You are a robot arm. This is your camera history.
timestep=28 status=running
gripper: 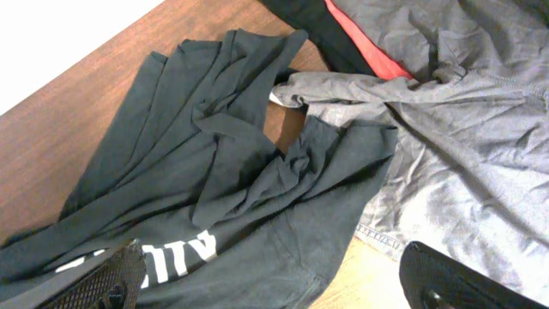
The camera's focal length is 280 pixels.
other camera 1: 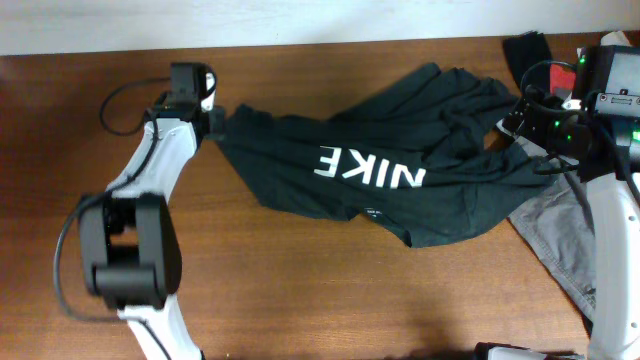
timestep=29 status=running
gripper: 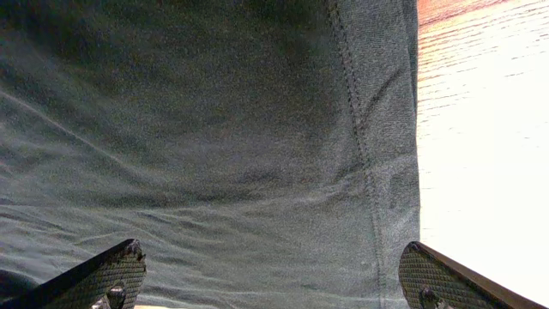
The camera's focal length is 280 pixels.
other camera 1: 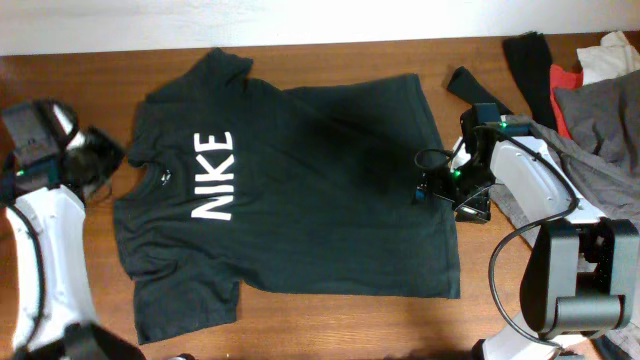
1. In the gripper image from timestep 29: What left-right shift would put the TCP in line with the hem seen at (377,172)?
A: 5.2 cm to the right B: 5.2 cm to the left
A
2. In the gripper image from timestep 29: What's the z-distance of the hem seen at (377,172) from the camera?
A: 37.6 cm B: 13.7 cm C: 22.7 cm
B
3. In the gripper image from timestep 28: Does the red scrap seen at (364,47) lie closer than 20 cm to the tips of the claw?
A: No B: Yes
A
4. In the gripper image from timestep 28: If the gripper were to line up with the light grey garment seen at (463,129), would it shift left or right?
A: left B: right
B
